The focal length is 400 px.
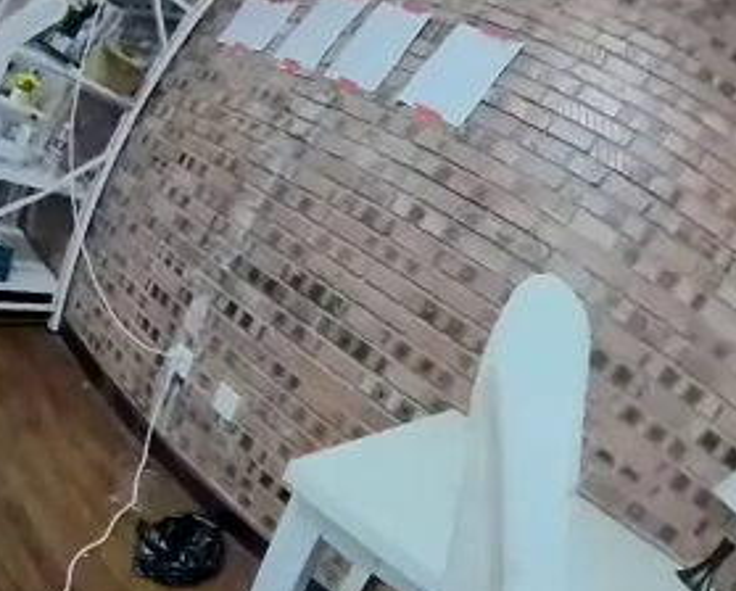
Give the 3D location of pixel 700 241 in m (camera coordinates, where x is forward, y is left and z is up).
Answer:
(0.729, -0.722, 0.179)

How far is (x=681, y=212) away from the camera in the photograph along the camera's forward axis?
76.2 centimetres

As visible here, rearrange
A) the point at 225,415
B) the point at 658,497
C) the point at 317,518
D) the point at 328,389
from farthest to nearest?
the point at 225,415 > the point at 328,389 > the point at 658,497 > the point at 317,518

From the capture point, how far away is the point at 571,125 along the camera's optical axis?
922mm

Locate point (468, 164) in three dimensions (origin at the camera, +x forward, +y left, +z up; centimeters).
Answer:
(102.1, -23.5, 33.7)

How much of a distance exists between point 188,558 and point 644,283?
1.353m

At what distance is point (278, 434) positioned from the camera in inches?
45.02

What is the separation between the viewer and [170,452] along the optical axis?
1346 mm

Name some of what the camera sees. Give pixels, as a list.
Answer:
- tissue (528, 507)

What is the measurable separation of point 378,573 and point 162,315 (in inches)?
52.74

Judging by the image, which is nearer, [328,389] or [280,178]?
[328,389]

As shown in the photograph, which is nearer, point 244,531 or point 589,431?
point 589,431

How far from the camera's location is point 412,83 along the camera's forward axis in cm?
114.5

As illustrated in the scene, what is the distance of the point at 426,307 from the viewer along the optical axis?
99.7cm

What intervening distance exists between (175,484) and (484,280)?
4.021 ft

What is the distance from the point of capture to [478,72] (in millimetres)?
1063

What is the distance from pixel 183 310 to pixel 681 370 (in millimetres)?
1483

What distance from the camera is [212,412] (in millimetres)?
1278
